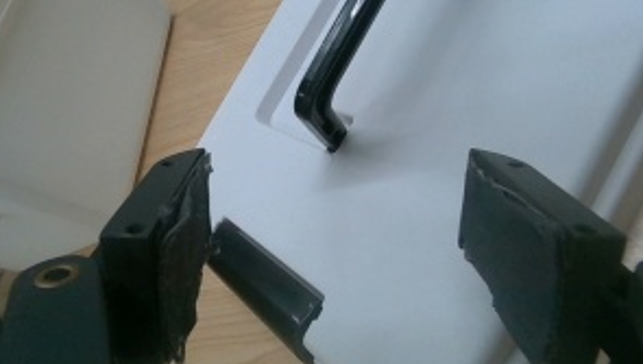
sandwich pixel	not in view
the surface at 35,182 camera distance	26 cm
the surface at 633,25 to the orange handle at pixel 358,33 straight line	no orange handle in view
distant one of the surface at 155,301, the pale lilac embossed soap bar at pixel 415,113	not in frame
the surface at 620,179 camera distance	13 cm
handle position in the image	358,18
